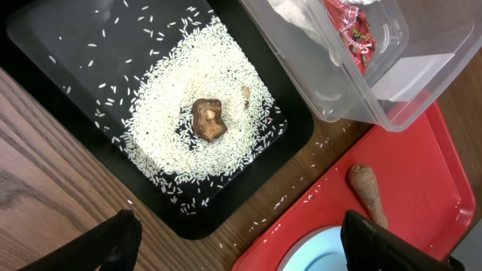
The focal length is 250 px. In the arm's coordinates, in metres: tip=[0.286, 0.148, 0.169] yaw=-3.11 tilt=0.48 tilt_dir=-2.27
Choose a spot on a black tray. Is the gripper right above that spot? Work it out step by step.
Black tray: pixel (194, 226)
Where the gripper would land: (186, 150)
Gap right in the image: about 0.005 m
Gap up in the image: about -0.080 m
Image right, in the arm's axes = (cos(yaw), sin(yaw)) = (cos(-3.11), sin(-3.11)) = (-1.000, -0.032)
Image up, in the arm's axes = (-sin(yaw), cos(yaw)) = (0.032, -1.000)
Move = gap right * image right + gap up * image up = 0.005 * (-1.000, -0.032) + (-0.080) * (0.032, -1.000) = (-0.008, 0.080) m
New position = tip + move = (0.286, 0.148) + (-0.008, 0.080) = (0.278, 0.228) m
Length of the move = sqrt((-0.008)^2 + 0.080^2) = 0.080 m
Lined up (within 0.02 m)? 0.080 >= 0.02, so no
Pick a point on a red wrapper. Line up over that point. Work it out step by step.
Red wrapper: pixel (347, 16)
Where the gripper would land: (186, 150)
Gap right in the image: about 0.179 m
Gap up in the image: about 0.151 m
Image right, in the arm's axes = (cos(yaw), sin(yaw)) = (cos(-3.11), sin(-3.11)) = (-1.000, -0.032)
Image up, in the arm's axes = (-sin(yaw), cos(yaw)) = (0.032, -1.000)
Move = gap right * image right + gap up * image up = 0.179 * (-1.000, -0.032) + 0.151 * (0.032, -1.000) = (-0.174, -0.157) m
New position = tip + move = (0.286, 0.148) + (-0.174, -0.157) = (0.112, -0.009) m
Length of the move = sqrt((-0.174)^2 + (-0.157)^2) = 0.234 m
Lined up before the move (within 0.02 m)? 0.234 >= 0.02, so no
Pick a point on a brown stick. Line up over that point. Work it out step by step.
Brown stick: pixel (362, 178)
Where the gripper would land: (186, 150)
Gap right in the image: about 0.225 m
Gap up in the image: about -0.043 m
Image right, in the arm's axes = (cos(yaw), sin(yaw)) = (cos(-3.11), sin(-3.11)) = (-1.000, -0.032)
Image up, in the arm's axes = (-sin(yaw), cos(yaw)) = (0.032, -1.000)
Move = gap right * image right + gap up * image up = 0.225 * (-1.000, -0.032) + (-0.043) * (0.032, -1.000) = (-0.226, 0.036) m
New position = tip + move = (0.286, 0.148) + (-0.226, 0.036) = (0.060, 0.184) m
Length of the move = sqrt((-0.226)^2 + 0.036^2) = 0.229 m
Lined up before the move (within 0.02 m)? 0.229 >= 0.02, so no
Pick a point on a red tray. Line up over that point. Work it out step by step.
Red tray: pixel (410, 156)
Where the gripper would land: (186, 150)
Gap right in the image: about 0.351 m
Gap up in the image: about -0.028 m
Image right, in the arm's axes = (cos(yaw), sin(yaw)) = (cos(-3.11), sin(-3.11)) = (-1.000, -0.032)
Image up, in the arm's axes = (-sin(yaw), cos(yaw)) = (0.032, -1.000)
Move = gap right * image right + gap up * image up = 0.351 * (-1.000, -0.032) + (-0.028) * (0.032, -1.000) = (-0.352, 0.017) m
New position = tip + move = (0.286, 0.148) + (-0.352, 0.017) = (-0.066, 0.165) m
Length of the move = sqrt((-0.352)^2 + 0.017^2) = 0.352 m
Lined up before the move (within 0.02 m)? 0.352 >= 0.02, so no
